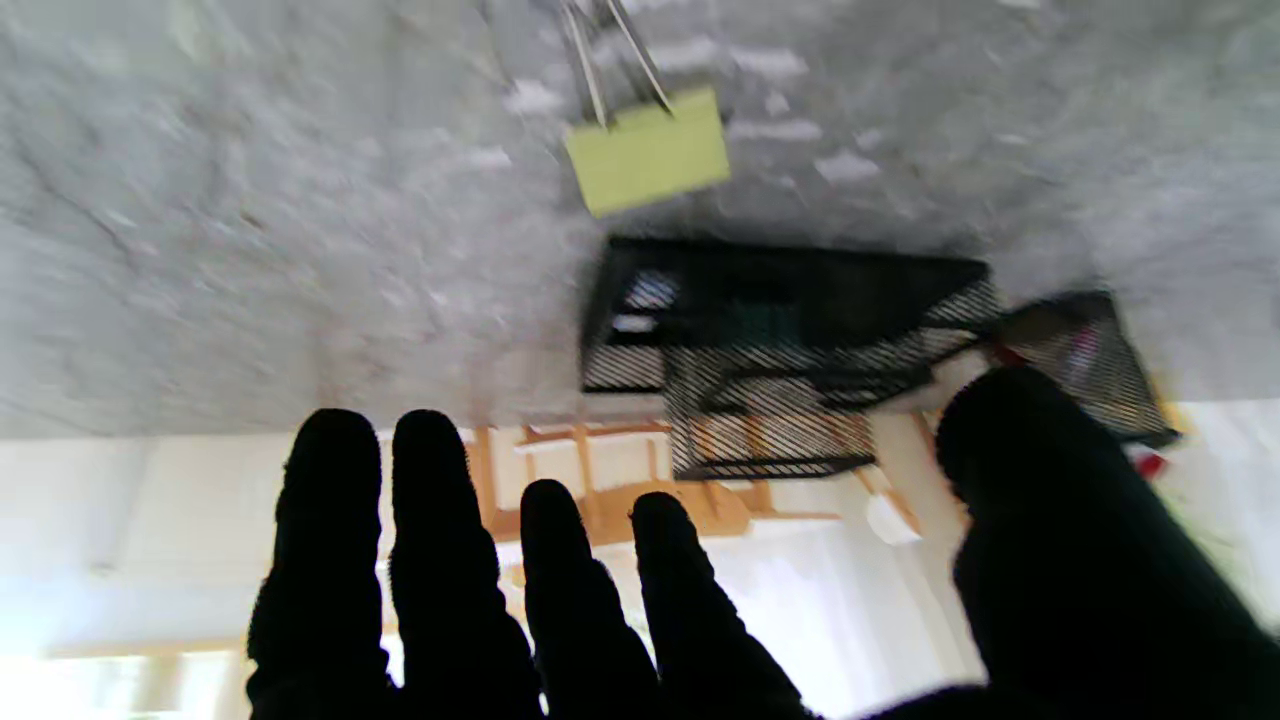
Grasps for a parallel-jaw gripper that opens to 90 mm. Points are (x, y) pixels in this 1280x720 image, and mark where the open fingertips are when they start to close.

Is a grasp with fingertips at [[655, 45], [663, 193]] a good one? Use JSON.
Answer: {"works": true}

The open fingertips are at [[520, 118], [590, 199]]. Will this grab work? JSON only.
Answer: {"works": false, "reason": "slips"}

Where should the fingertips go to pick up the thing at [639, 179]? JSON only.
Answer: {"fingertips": [[535, 157], [763, 94]]}

